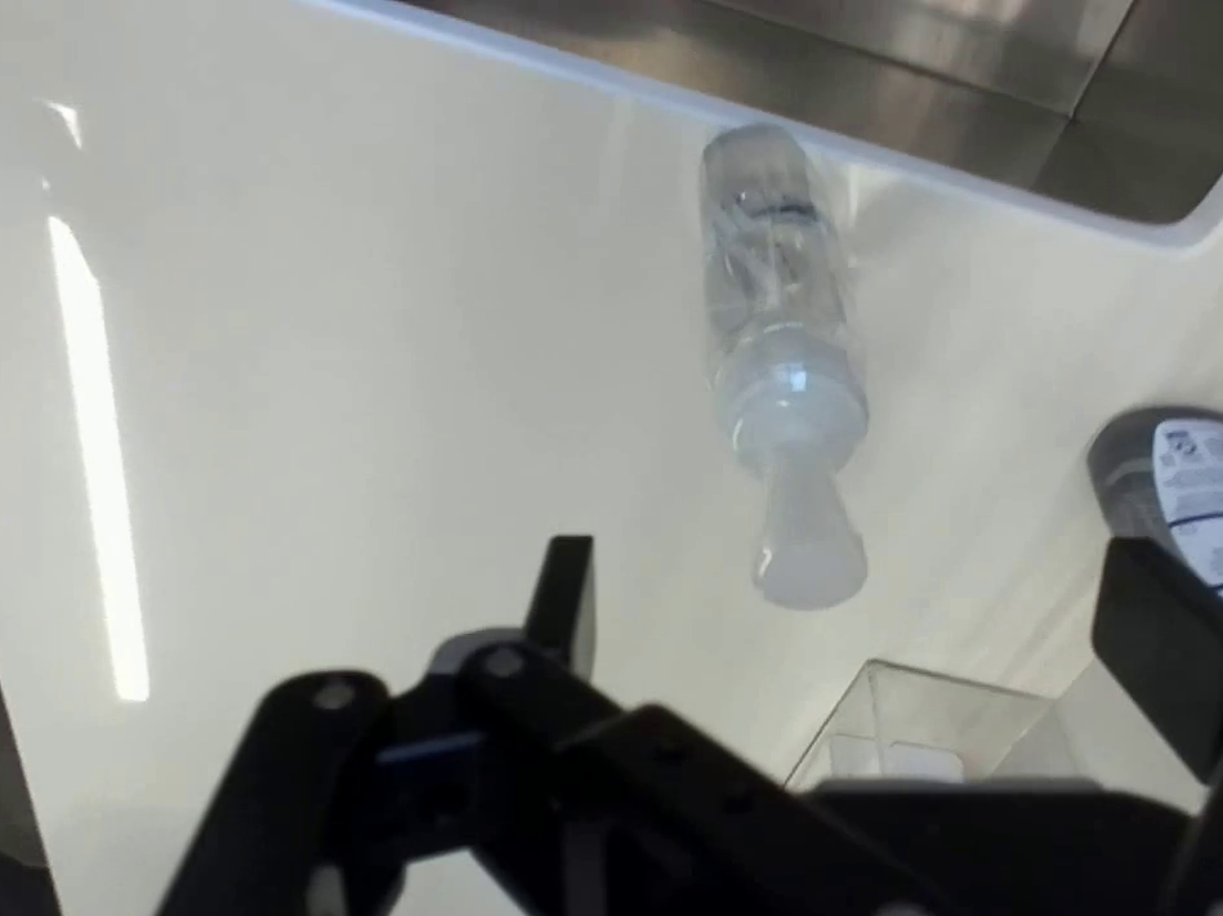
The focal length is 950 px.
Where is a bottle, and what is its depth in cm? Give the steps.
Pixel: (790, 397)
Endpoints: (712, 378), (851, 357)
Size in the image = sqrt((851 - 712)^2 + (378 - 357)^2) = 141 px
True size: about 3.8 cm
Depth = focal length * true size / size in the image = 950 * 3.8 / 141 = 25.6 cm
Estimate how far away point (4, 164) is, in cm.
36.0
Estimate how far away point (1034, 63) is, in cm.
47.2
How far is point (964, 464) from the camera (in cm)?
42.8
